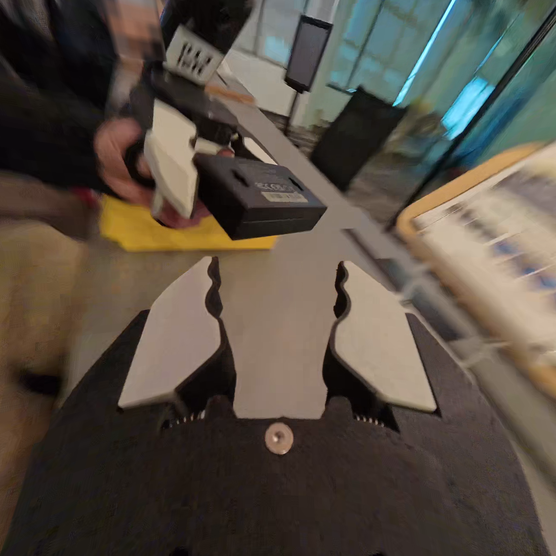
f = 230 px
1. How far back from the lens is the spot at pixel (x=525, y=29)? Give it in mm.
3326mm from the camera.
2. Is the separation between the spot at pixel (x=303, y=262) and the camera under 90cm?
Yep
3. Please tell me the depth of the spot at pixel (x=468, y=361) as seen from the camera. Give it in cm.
Its depth is about 35.5cm.
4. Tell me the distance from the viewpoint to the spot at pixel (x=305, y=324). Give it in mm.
That's 391mm.
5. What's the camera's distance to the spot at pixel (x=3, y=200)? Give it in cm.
I'd estimate 121.7cm.
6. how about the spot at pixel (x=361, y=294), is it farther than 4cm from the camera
Yep
